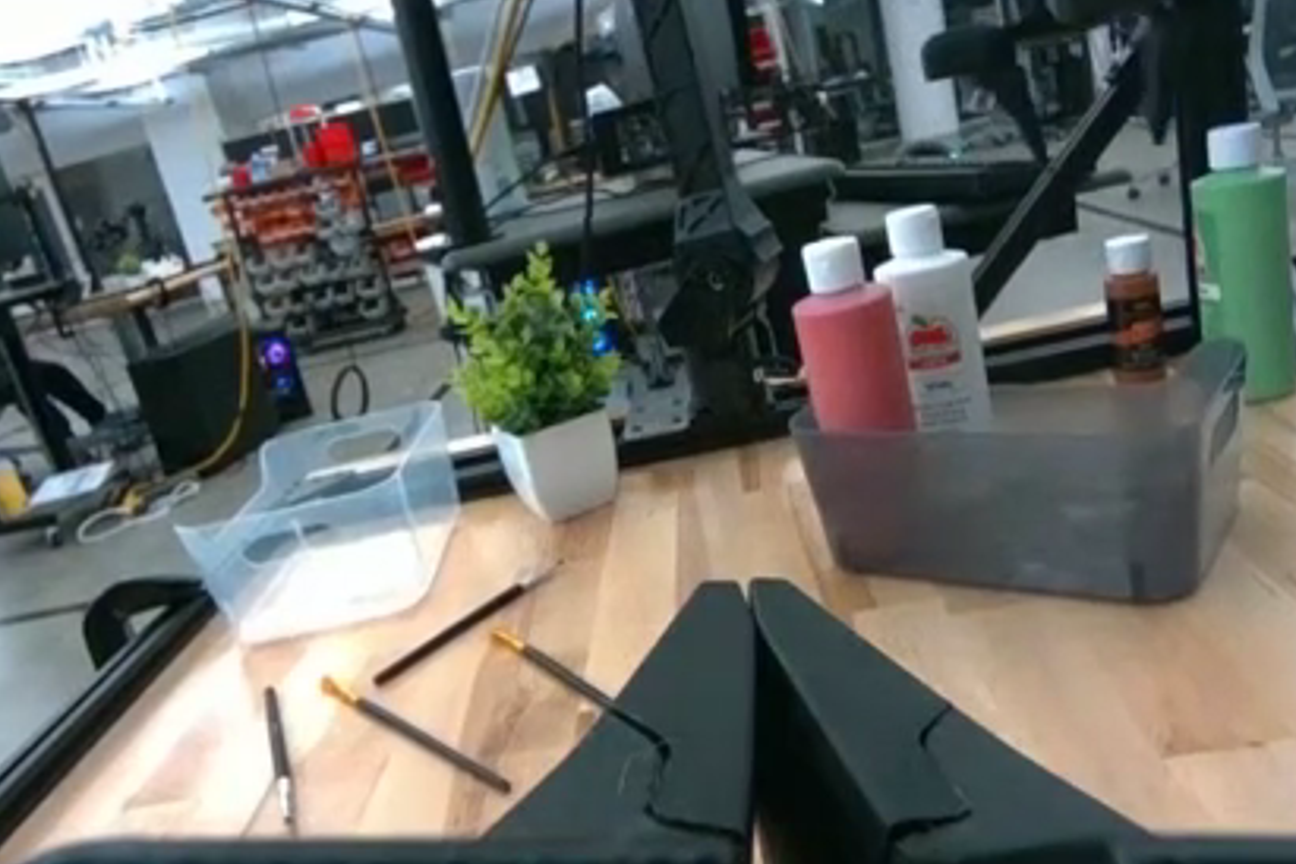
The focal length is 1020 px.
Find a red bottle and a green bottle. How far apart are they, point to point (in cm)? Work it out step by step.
Red bottle: pixel (849, 338), depth ≈ 50.2 cm
Green bottle: pixel (1243, 193), depth ≈ 58.2 cm
Gap across the image ≈ 25.9 cm
Depth gap = 58.2 − 50.2 = 8.0 cm
Total distance = √(gap across the image² + depth gap²) = √(25.9² + 8.0²) = 27.1 cm
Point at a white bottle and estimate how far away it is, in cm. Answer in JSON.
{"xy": [928, 275], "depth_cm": 52.9}
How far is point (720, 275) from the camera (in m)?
0.710
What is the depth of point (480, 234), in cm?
102.2
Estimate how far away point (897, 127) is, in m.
4.221
